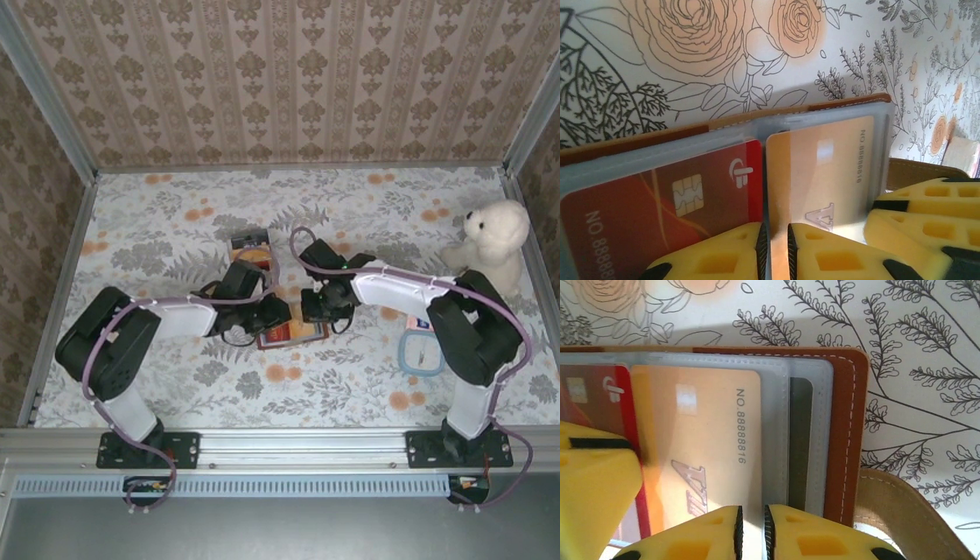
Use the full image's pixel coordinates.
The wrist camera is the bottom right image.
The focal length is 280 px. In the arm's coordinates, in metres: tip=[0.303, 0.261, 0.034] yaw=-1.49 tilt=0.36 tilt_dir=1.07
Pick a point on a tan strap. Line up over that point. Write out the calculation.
Tan strap: at (900, 511)
Going straight down, the gripper lands at: (755, 514)
Offset right in the image ≈ 0.045 m
Offset up in the image ≈ 0.004 m
Image right, in the arm's axes = (cos(yaw), sin(yaw)) = (cos(-1.49), sin(-1.49)) = (0.081, -0.997)
Image up, in the arm's axes = (-sin(yaw), cos(yaw)) = (0.997, 0.081)
Move = offset right × image right + offset up × image up = 0.045 × (0.081, -0.997) + 0.004 × (0.997, 0.081) = (0.008, -0.045) m
New position = tip + move = (0.303, 0.261) + (0.008, -0.045) = (0.311, 0.216) m
Distance to move = √(0.008² + (-0.045)²) = 0.046 m
Already lined up (within 0.02 m)? 0.046 ≥ 0.02, so no
